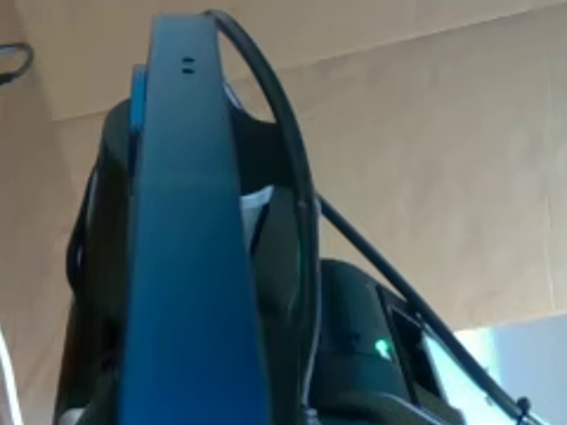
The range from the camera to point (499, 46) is 932 millimeters.
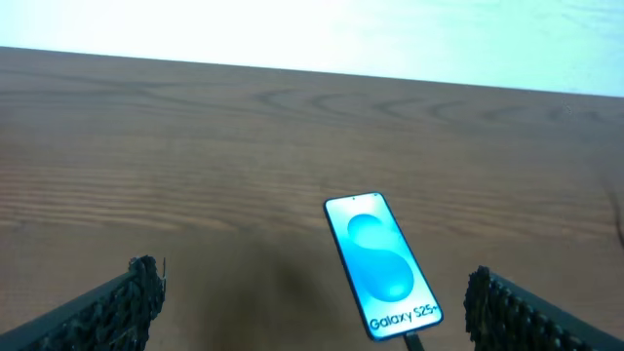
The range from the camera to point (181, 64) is 548 millimeters.
